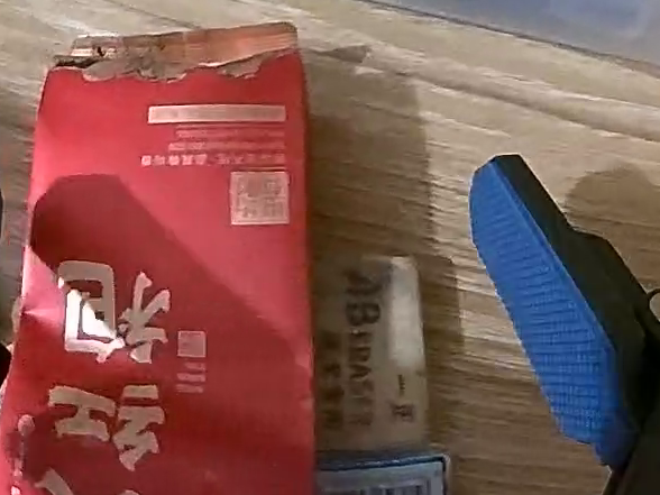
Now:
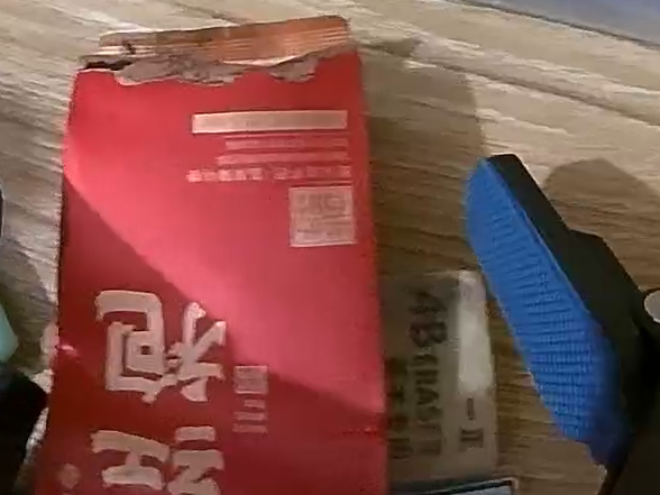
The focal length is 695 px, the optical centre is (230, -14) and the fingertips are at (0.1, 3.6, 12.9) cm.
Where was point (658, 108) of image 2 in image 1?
[598, 113]
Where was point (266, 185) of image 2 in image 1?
[211, 170]
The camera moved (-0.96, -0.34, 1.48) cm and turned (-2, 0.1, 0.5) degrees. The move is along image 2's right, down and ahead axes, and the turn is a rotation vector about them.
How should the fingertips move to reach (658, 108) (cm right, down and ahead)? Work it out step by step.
Same point in image 1: (598, 113)
Lens distortion: too large to triangulate
Estimated depth ≈ 14.2 cm
Right of the camera ≈ 10.3 cm
Down from the camera ≈ 2.9 cm
Offset = (right, down, depth) - fingertips = (10.3, 2.9, 14.2) - (0.1, 3.6, 12.9) = (10.2, -0.7, 1.3) cm
If I closed now, would that point be between the fingertips? no
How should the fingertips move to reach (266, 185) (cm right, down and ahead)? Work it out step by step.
Same point in image 1: (211, 170)
Lens distortion: small
Corrected for the turn = (211, 170) rotated by (2, -0.1, -0.5) degrees = (211, 144)
Parallax in x = 211 - 266 = -55 px
Pixels from centre = 211 - 230 = -19 px
Depth = (focal length · move right - pixels from centre · move ahead) / parallax = (695 · (-0.96) - (-19) · 1.48) / (-55) = (-667.2 - (-28.12)) / (-55) = -639.08 / (-55) = 11.6 cm
Right of the camera = (x - centre x) · depth / focal length = (266 - 230) · 11.6 / 695 = 0.6 cm
Down from the camera = (y - centre y) · depth / focal length = (185 - (-14)) · 11.6 / 695 = 3.3 cm
Offset = (right, down, depth) - fingertips = (0.6, 3.3, 11.6) - (0.1, 3.6, 12.9) = (0.5, -0.3, -1.3) cm
If I closed now, would that point be between the fingertips? yes
